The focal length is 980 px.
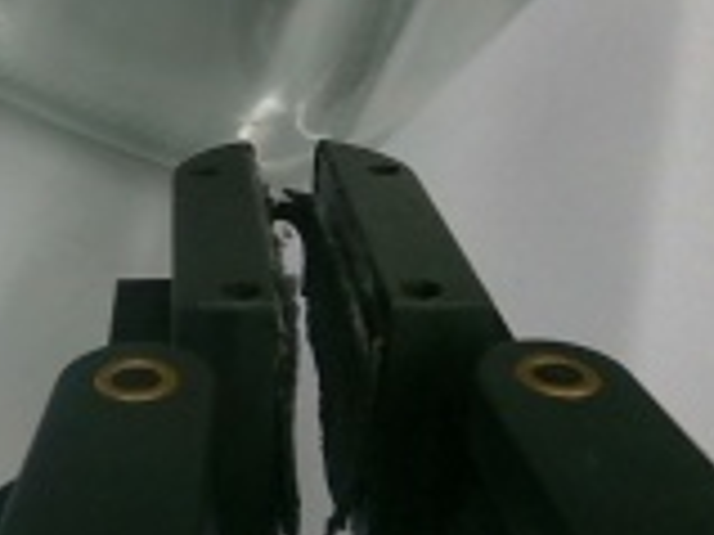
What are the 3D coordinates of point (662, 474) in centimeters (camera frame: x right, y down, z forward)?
(2.0, 1.3, 6.7)

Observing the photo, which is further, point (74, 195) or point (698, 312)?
point (698, 312)

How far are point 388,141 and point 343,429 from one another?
5.8 centimetres

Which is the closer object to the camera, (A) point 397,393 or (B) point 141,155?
(A) point 397,393

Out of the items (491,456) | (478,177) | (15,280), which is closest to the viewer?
(491,456)

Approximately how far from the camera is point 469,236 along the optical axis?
14.1 centimetres

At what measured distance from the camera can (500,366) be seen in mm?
78

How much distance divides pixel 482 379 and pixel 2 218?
71mm

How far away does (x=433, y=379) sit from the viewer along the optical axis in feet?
0.272

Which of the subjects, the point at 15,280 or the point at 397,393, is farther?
the point at 15,280

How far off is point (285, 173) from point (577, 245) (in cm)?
4.6

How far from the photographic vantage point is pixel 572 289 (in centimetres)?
14.5

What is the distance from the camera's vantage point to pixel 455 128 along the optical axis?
0.145 m

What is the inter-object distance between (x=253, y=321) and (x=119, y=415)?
0.016m

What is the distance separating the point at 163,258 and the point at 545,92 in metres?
0.065

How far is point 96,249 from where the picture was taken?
0.402 feet

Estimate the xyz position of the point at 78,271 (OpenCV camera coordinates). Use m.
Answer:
(-0.036, 0.001, 0.121)

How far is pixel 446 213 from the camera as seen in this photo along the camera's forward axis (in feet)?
0.463

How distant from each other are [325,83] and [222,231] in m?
0.045

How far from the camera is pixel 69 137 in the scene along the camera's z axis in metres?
0.125

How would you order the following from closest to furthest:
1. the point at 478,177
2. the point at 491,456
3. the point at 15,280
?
the point at 491,456 < the point at 15,280 < the point at 478,177

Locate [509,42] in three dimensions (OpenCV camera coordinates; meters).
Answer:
(0.023, -0.034, 0.152)

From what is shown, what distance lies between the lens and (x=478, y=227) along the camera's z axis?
142 mm
